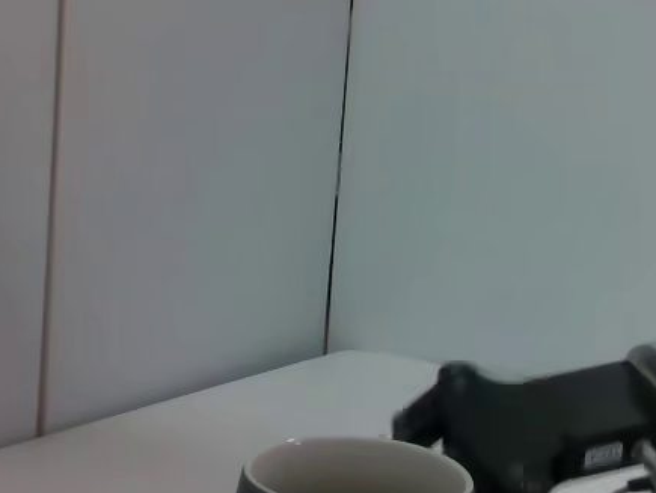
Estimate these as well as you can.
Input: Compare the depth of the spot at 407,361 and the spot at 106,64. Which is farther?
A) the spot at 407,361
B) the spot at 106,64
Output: A
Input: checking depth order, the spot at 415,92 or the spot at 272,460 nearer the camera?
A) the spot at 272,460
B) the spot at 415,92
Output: A
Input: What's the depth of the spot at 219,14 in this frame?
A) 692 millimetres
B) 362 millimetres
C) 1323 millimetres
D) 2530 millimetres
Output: A
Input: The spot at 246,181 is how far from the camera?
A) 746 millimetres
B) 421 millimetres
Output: A
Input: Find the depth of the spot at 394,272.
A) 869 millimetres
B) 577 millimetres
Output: A
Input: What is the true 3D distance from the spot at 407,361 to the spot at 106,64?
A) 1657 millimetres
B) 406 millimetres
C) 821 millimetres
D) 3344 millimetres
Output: B
